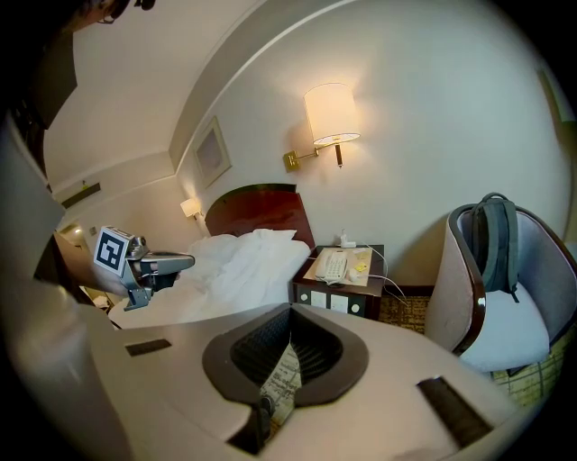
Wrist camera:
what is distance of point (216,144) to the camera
around 49.6 inches
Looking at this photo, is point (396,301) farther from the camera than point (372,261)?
yes
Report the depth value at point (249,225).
around 59.8 inches
